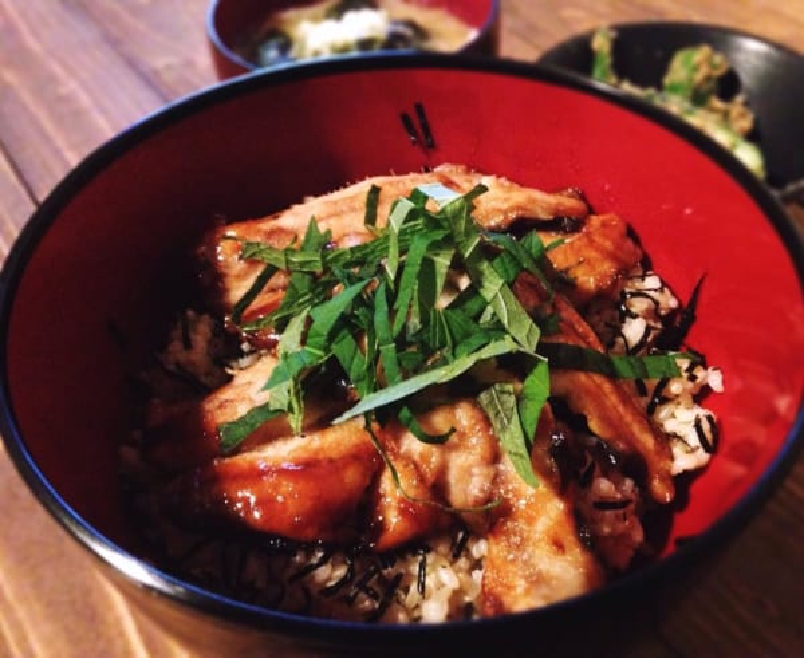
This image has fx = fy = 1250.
the green vegetable in bowl seen at (690, 95) depth from viewpoint:
38.8 cm
the green herb garnish seen at (417, 322) depth from viewpoint:
23.6 cm
the grilled fish fillet seen at (354, 216) depth from viewpoint:
26.2 cm
